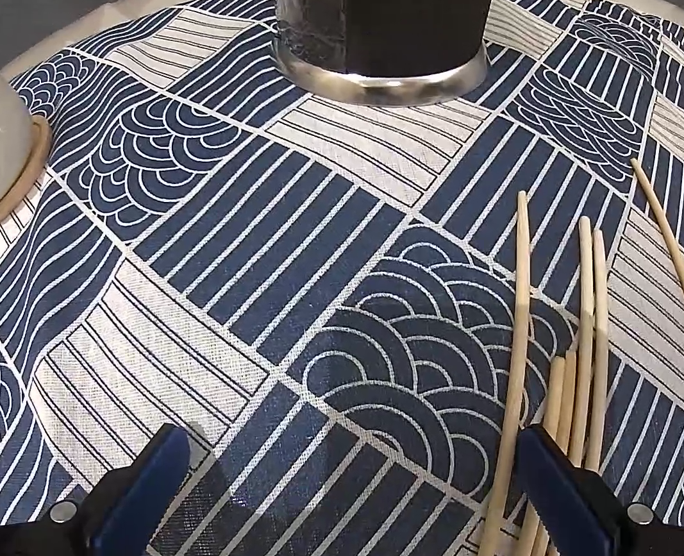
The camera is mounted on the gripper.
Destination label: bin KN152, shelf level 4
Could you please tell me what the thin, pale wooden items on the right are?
They appear to be wooden chopsticks or similar thin sticks.

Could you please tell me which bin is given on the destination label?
Bin KN152

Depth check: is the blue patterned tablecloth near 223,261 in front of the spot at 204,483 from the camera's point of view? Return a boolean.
False

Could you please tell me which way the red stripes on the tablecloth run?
The stripes are blue and white, not red.

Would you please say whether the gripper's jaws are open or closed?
They are open.

